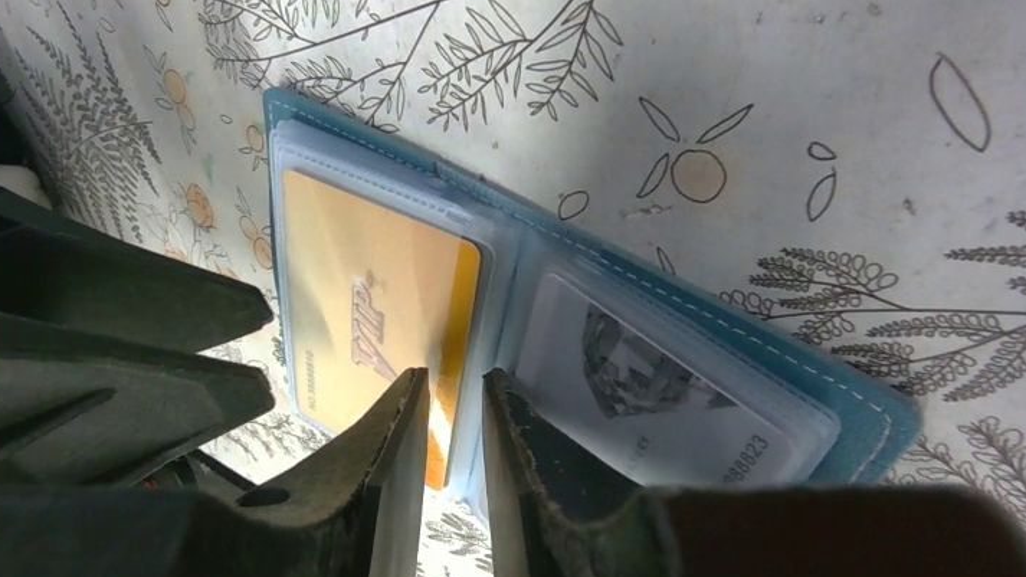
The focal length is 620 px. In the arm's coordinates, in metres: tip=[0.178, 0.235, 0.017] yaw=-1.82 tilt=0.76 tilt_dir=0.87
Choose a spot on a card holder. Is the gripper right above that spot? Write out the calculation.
Card holder: at (661, 369)
Going straight down, the gripper lands at: (456, 379)
Offset right in the image ≈ 0.046 m
Offset up in the image ≈ 0.024 m
Image right, in the arm's axes = (cos(yaw), sin(yaw)) = (cos(-1.82), sin(-1.82)) = (-0.247, -0.969)
Image up, in the arm's axes = (-sin(yaw), cos(yaw)) = (0.969, -0.247)
Move = offset right * image right + offset up * image up = 0.046 * (-0.247, -0.969) + 0.024 * (0.969, -0.247) = (0.012, -0.051) m
Goal = tip + move = (0.178, 0.235) + (0.012, -0.051) = (0.190, 0.184) m
Distance to move = sqrt(0.012^2 + (-0.051)^2) = 0.052 m
Lined up (within 0.02 m)? 0.052 >= 0.02, so no
